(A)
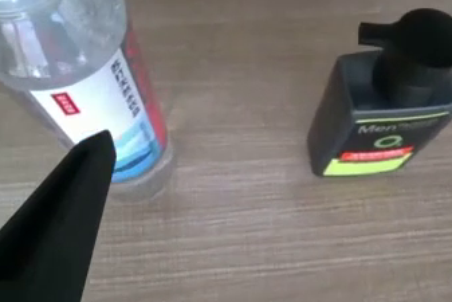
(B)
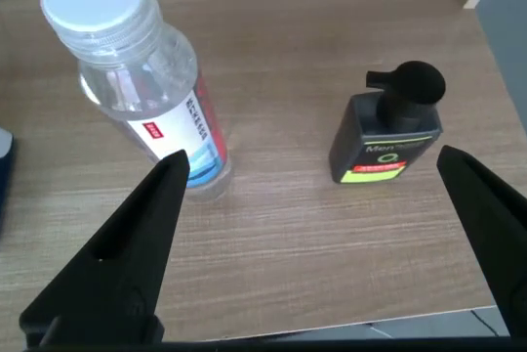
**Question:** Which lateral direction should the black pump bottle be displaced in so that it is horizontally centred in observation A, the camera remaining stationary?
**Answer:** left

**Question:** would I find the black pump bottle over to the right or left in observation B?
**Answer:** right

